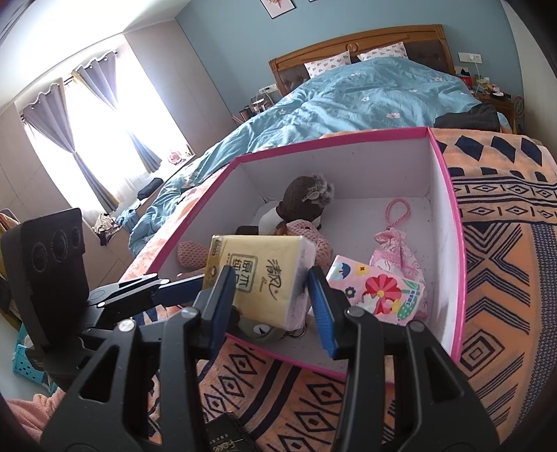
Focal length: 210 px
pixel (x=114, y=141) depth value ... 181 centimetres.
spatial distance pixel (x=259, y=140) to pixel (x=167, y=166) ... 170 centimetres.
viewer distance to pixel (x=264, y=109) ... 219 centimetres.
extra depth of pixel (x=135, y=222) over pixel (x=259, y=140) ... 74 centimetres.
